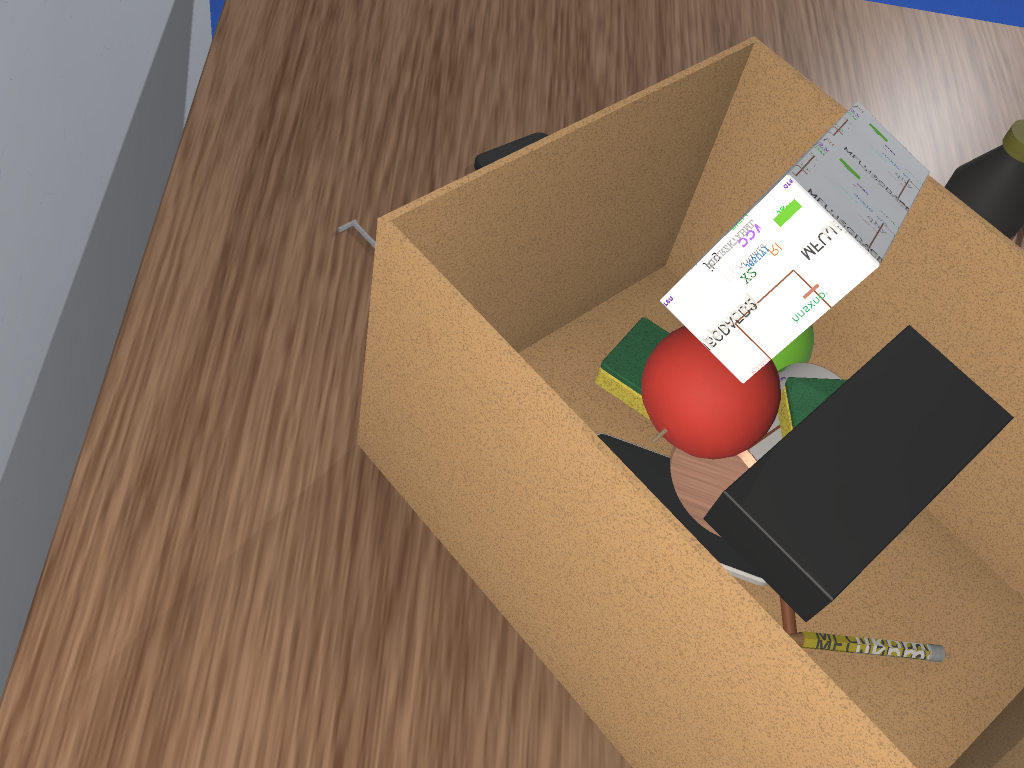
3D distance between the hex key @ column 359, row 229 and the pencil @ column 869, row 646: 47 centimetres
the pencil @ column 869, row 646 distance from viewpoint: 73 centimetres
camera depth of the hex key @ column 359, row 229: 88 centimetres
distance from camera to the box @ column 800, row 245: 54 centimetres
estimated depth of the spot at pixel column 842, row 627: 75 centimetres
